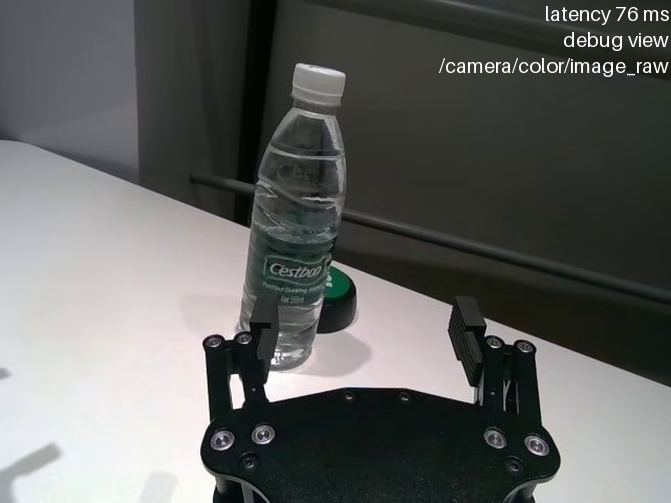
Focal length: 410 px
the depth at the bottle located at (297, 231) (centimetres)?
Approximately 27.7 cm.

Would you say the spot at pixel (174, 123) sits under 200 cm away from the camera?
Yes.

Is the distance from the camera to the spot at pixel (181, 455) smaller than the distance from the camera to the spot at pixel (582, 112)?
Yes.

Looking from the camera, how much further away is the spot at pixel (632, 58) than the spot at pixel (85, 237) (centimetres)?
Approximately 9.0 cm.

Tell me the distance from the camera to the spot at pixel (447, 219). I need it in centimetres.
Approximately 90.4 cm.

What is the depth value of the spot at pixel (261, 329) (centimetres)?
Approximately 15.1 cm.

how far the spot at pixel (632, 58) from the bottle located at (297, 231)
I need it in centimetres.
Approximately 55.3 cm.

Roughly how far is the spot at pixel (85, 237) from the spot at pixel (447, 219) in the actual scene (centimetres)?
Approximately 68.9 cm.

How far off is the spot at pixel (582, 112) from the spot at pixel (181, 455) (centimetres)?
Approximately 84.1 cm.

